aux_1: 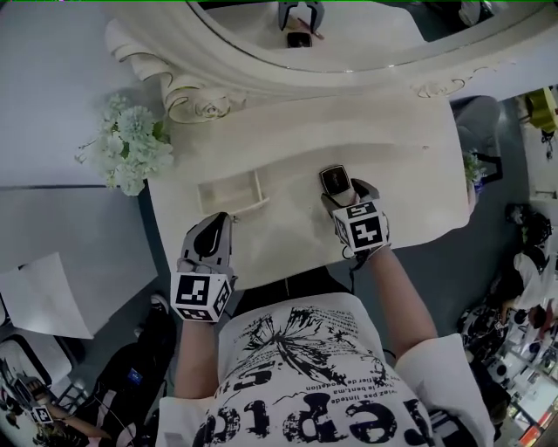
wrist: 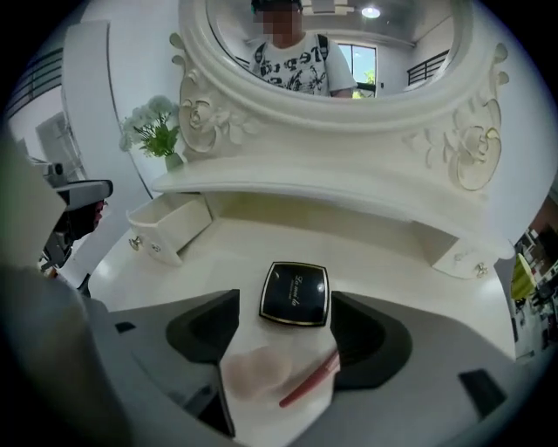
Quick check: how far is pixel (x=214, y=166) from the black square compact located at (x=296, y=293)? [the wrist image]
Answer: roughly 0.25m
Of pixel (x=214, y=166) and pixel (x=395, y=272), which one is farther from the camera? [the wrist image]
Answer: pixel (x=214, y=166)
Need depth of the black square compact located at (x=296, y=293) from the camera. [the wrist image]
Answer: roughly 0.12m
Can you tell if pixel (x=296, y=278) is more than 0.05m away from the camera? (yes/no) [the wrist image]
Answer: yes
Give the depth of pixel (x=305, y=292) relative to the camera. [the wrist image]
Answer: roughly 0.12m
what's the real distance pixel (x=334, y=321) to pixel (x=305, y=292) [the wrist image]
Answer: roughly 0.05m
